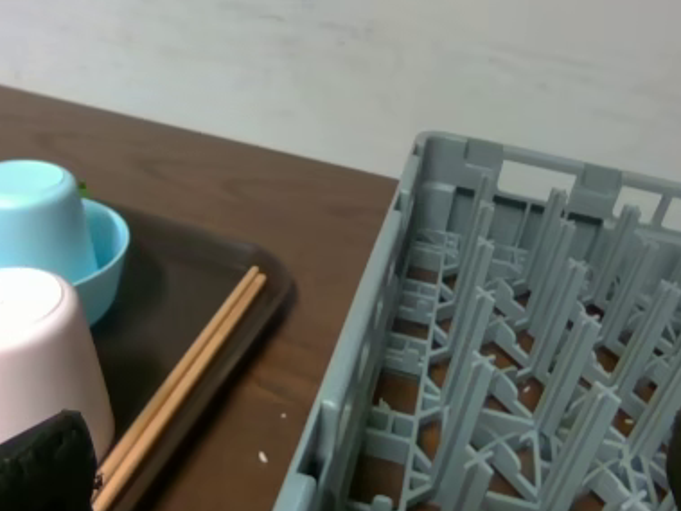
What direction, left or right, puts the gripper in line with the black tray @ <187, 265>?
left
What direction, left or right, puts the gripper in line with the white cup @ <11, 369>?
left
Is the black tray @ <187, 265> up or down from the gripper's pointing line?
down
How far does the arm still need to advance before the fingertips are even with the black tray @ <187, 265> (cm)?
30.3
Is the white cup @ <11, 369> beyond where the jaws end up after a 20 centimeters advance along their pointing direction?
no
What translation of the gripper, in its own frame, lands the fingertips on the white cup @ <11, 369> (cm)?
13.4 left / 6.1 down / 10.6 forward
